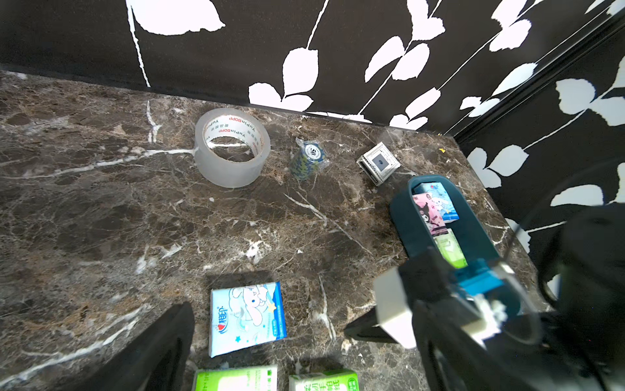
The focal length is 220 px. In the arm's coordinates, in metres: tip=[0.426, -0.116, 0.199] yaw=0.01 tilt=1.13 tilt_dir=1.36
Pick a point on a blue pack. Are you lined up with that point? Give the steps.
Blue pack: at (248, 310)
Going straight down, the gripper lands at: (241, 335)
Gap right in the image ≈ 0.003 m
Gap up in the image ≈ 0.020 m
Image right, in the arm's axes = (cos(yaw), sin(yaw)) = (cos(0.01), sin(0.01)) = (1.000, 0.010)
Image up, in the arm's axes = (-sin(yaw), cos(yaw)) = (-0.010, 1.000)
Move = gap right × image right + gap up × image up = 0.003 × (1.000, 0.010) + 0.020 × (-0.010, 1.000) = (0.003, 0.020) m
New position = tip + move = (0.426, -0.116) + (0.003, 0.020) = (0.429, -0.096) m
Length of the move = √(0.003² + 0.020²) = 0.02022 m
Lined up (within 0.02 m)? 0.02022 ≥ 0.02, so no
